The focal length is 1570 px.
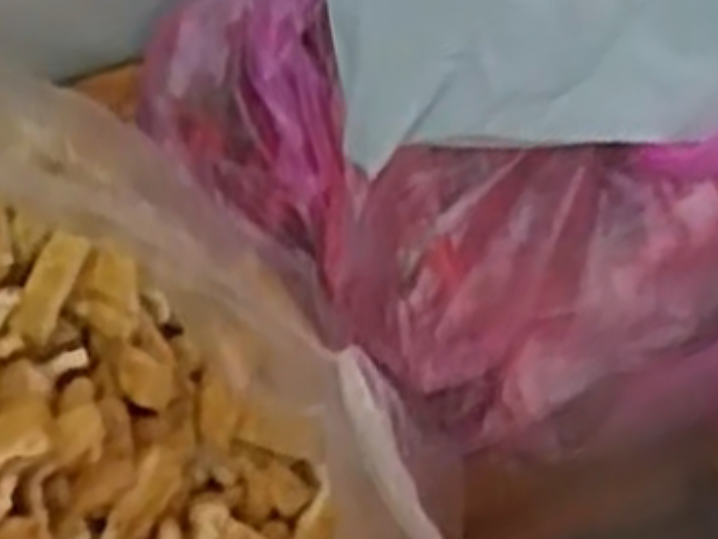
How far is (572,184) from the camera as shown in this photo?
1.710ft

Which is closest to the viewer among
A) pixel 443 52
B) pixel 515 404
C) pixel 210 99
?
pixel 443 52

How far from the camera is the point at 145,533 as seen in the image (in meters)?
0.498

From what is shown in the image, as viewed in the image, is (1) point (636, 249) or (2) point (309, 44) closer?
(1) point (636, 249)

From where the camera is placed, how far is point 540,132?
1.642 ft

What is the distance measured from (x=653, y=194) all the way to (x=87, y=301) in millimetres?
191

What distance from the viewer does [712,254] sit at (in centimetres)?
51.5

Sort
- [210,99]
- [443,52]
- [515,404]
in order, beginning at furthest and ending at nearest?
[210,99]
[515,404]
[443,52]

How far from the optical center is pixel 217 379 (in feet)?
1.716

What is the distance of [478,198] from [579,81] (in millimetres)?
61

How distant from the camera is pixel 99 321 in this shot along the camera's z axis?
0.523m

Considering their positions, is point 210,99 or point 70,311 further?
point 210,99

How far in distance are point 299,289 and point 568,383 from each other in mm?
114

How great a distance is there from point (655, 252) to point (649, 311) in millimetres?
20

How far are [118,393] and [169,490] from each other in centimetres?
3.7

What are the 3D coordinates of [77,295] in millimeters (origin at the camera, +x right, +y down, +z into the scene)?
(-93, 8, 530)

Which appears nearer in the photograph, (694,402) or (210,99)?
(694,402)

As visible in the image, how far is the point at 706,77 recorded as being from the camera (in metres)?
0.506

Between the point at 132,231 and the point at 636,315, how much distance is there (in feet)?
0.544

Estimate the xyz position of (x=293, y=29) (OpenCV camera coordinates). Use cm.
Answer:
(-2.4, -8.8, 57.7)

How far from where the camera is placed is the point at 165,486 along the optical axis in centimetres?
49.6

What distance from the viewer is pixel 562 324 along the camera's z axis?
0.504 m

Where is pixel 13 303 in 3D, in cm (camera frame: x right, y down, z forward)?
(-11.2, 1.1, 52.1)
